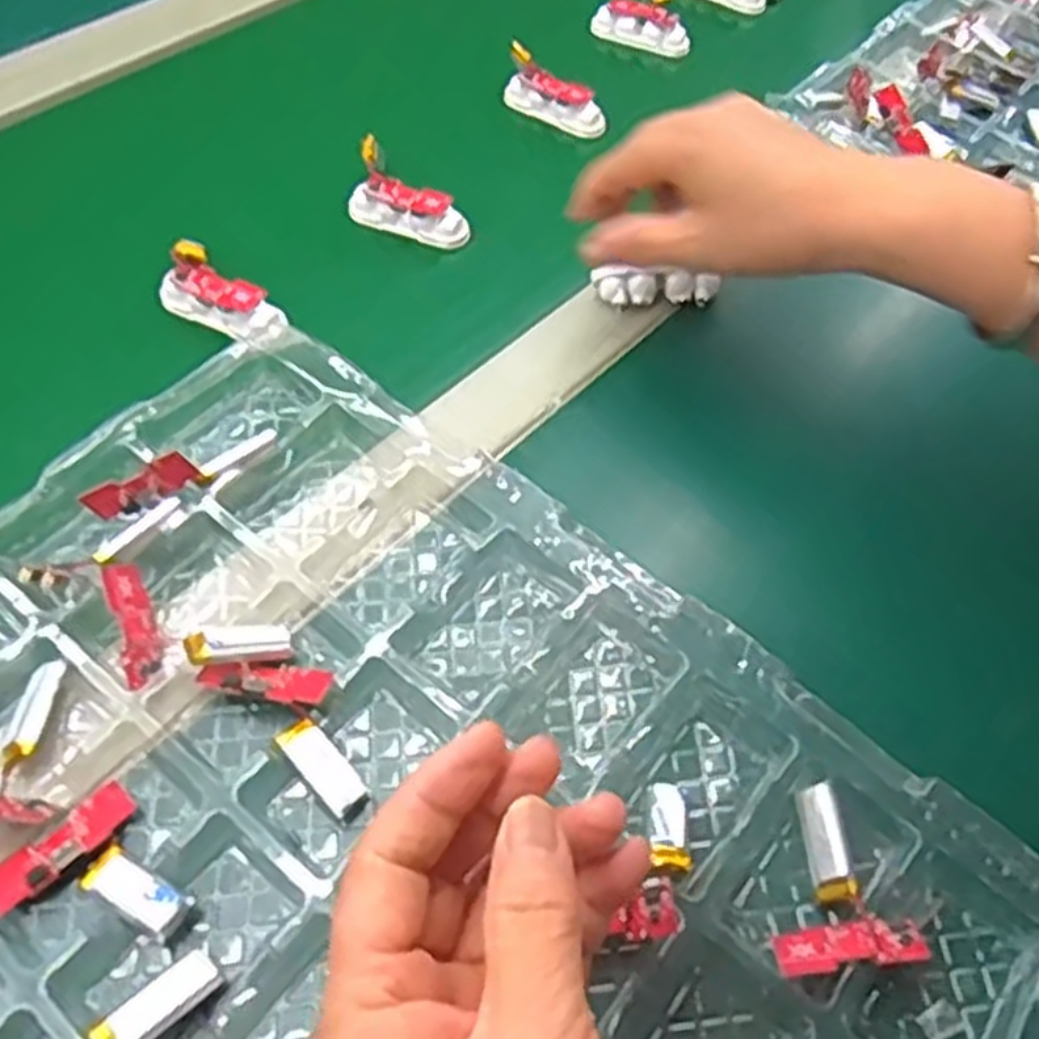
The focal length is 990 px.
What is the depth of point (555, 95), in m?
0.55
